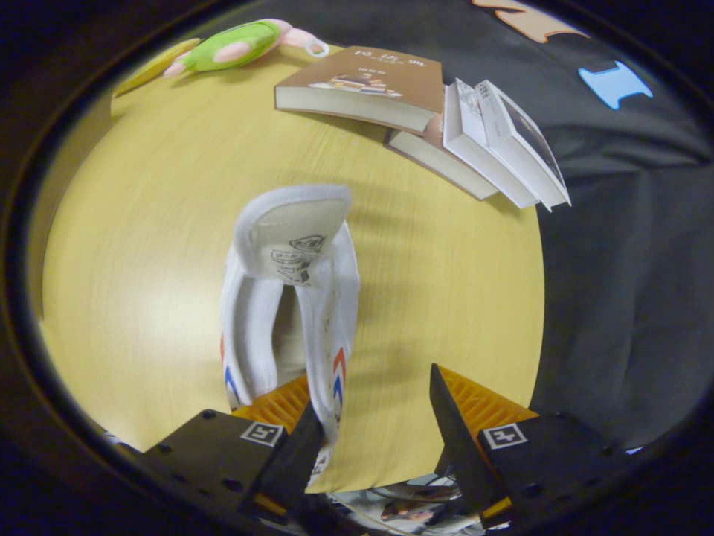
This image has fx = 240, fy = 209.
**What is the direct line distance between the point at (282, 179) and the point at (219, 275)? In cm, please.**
10.8 cm

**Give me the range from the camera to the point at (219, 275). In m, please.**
0.169 m

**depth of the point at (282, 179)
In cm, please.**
19.9 cm

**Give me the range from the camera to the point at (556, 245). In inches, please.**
23.9 in

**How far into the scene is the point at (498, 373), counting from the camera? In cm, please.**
27.4 cm

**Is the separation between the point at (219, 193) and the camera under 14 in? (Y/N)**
Y

